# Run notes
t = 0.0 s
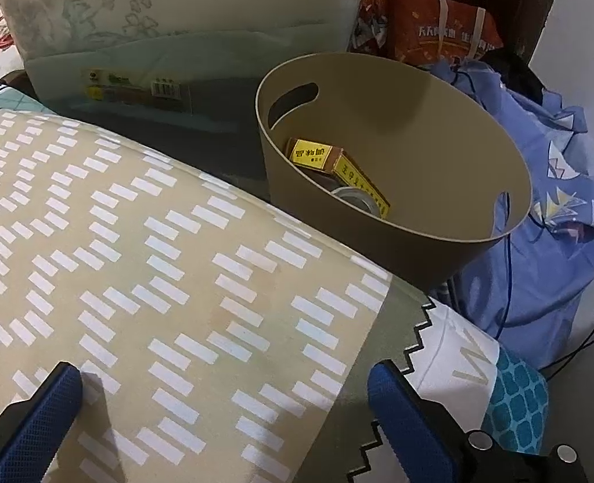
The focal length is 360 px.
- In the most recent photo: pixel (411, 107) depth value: 32.3 cm
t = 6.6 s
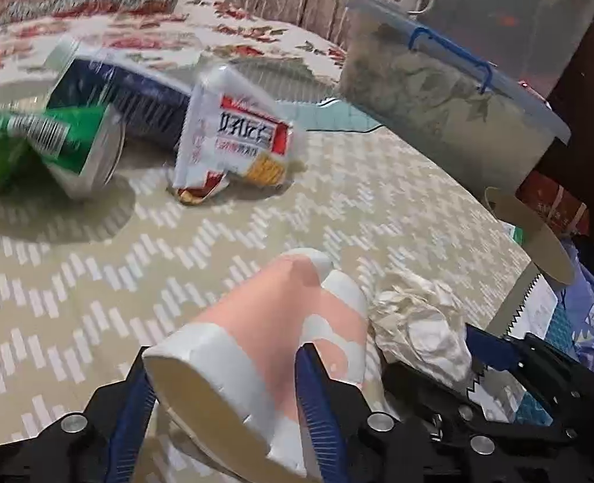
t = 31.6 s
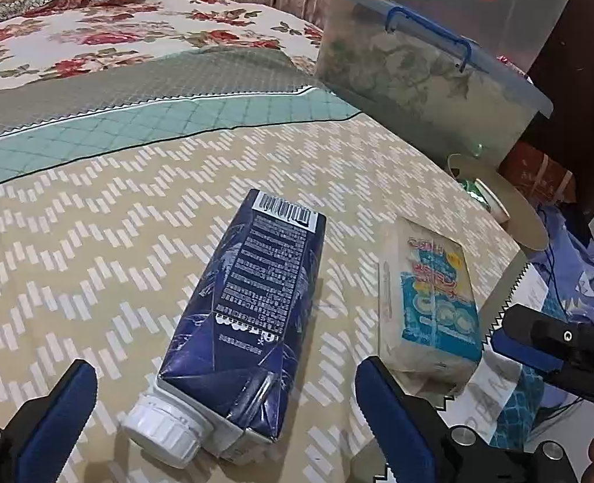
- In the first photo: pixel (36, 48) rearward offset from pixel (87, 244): 16.2 cm
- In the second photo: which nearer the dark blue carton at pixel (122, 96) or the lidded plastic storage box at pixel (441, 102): The dark blue carton
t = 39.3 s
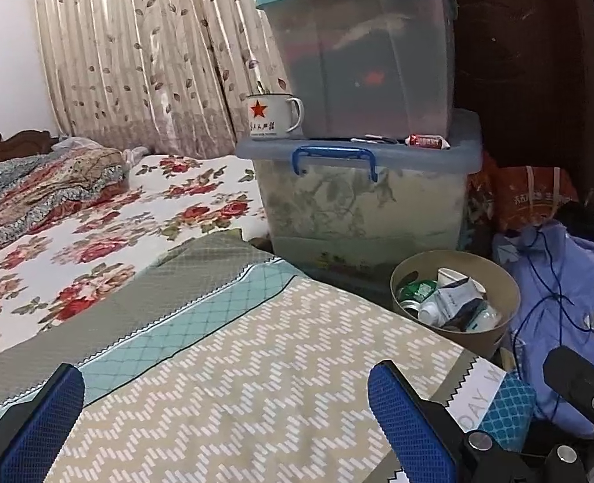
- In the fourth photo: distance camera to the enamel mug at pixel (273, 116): 65.1 cm
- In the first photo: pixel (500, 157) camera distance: 26.4 cm
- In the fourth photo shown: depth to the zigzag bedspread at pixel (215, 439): 29.4 cm
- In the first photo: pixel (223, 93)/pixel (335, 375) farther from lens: Pixel (223, 93)
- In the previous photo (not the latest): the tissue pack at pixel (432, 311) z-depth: 19.3 cm
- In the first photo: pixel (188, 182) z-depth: 15.1 cm
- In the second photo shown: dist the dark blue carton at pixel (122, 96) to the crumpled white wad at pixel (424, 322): 23.1 cm
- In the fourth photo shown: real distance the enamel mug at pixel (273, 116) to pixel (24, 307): 72.9 cm
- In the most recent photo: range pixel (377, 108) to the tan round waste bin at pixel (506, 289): 37.9 cm
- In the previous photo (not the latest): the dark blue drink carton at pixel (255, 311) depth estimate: 13.1 cm
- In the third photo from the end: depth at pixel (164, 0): 115.1 cm
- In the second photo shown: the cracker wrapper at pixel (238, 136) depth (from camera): 23.5 cm
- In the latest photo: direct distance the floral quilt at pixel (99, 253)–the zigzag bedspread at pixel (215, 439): 80.6 cm
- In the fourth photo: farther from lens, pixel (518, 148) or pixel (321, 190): Pixel (518, 148)
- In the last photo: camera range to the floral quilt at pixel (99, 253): 91.2 cm
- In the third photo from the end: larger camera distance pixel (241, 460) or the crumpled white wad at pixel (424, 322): The crumpled white wad at pixel (424, 322)
